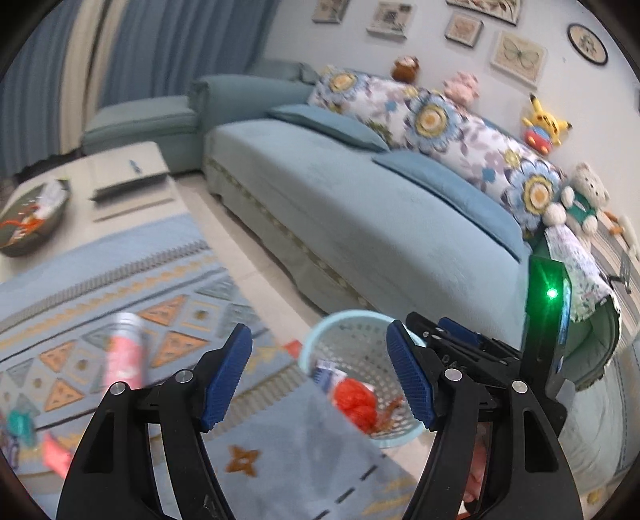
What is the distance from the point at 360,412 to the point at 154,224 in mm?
573

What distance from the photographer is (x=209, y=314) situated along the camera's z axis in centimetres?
31.4

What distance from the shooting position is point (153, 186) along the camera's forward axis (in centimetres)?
47.5

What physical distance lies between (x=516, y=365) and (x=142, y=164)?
0.921m

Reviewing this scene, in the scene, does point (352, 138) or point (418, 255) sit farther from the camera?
point (352, 138)

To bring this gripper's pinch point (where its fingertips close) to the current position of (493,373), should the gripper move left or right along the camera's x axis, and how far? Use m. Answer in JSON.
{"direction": "right", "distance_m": 0.107}

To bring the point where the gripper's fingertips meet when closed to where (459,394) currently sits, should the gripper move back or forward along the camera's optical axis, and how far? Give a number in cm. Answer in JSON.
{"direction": "back", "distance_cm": 6.4}

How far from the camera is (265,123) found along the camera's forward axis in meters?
1.056

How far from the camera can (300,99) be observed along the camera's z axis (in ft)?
4.080

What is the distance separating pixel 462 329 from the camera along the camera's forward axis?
22.3cm

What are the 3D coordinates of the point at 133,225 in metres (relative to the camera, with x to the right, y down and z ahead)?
(-0.379, -0.079, 0.389)

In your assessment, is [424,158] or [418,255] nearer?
[418,255]

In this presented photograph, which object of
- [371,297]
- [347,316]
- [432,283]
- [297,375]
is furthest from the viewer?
[371,297]

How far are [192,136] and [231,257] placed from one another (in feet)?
2.722

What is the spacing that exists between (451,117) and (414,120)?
18.1 cm

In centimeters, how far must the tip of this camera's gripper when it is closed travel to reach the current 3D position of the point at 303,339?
67.7

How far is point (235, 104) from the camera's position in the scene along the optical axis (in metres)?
1.030

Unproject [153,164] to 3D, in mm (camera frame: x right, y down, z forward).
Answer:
(-525, -316, 597)

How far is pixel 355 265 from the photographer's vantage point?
67.0cm

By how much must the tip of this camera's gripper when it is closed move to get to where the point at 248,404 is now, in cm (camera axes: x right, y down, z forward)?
(-8.1, 12.5, 11.1)

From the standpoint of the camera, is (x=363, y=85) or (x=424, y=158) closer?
(x=424, y=158)

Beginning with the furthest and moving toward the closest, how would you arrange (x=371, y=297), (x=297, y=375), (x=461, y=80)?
(x=461, y=80)
(x=371, y=297)
(x=297, y=375)

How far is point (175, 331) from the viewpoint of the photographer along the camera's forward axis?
0.277 metres

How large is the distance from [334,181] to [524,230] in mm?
813

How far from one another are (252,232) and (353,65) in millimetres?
1366

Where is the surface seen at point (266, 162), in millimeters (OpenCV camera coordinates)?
(-189, -358, 797)

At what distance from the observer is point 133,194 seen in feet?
1.427
